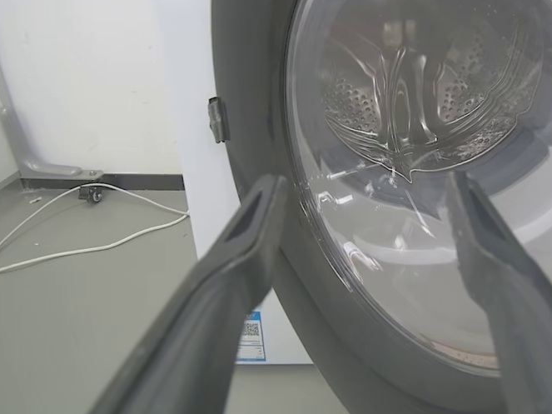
Question: How far into the scene is the spot at (126, 267), counting from the camera, in mm?
Answer: Approximately 1001 millimeters.

Question: how far away is the spot at (86, 278) from the camera in this shot
Report lengths in mm.
Answer: The spot at (86, 278) sits about 984 millimeters away.

Question: How far away does the spot at (75, 368) sit from the point where this was shot, in mm?
Answer: Its depth is about 786 millimeters.

Question: Estimate how far from the lens the spot at (112, 112) is. Report lengths in mm.
Answer: I'd estimate 1159 millimeters.

Question: Out of the spot at (264, 359) and the spot at (106, 95), which one is the farther away?
Answer: The spot at (106, 95), by depth.

